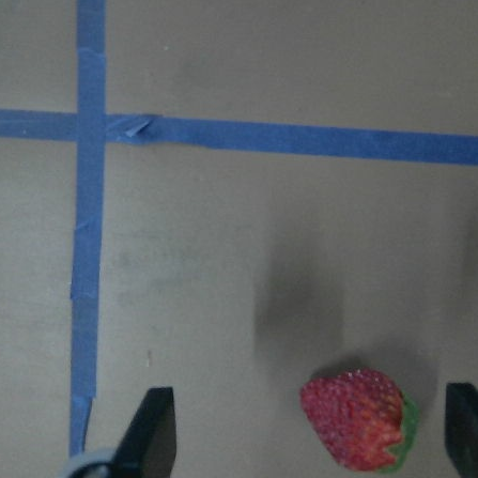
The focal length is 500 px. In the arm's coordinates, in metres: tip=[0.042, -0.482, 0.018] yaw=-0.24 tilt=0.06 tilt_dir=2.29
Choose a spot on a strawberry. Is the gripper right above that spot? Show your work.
Strawberry: pixel (365, 419)
Where the gripper would land: (307, 382)
Gap right in the image: about 0.017 m
Gap up in the image: about -0.004 m
Image right, in the arm's axes = (cos(yaw), sin(yaw)) = (cos(-0.24), sin(-0.24)) = (0.971, -0.238)
Image up, in the arm's axes = (-sin(yaw), cos(yaw)) = (0.238, 0.971)
Move = gap right * image right + gap up * image up = 0.017 * (0.971, -0.238) + (-0.004) * (0.238, 0.971) = (0.016, -0.008) m
Goal = tip + move = (0.042, -0.482) + (0.016, -0.008) = (0.058, -0.490) m
Distance to move = sqrt(0.016^2 + (-0.008)^2) = 0.018 m
Lined up (within 0.02 m)? 0.018 < 0.02, so yes
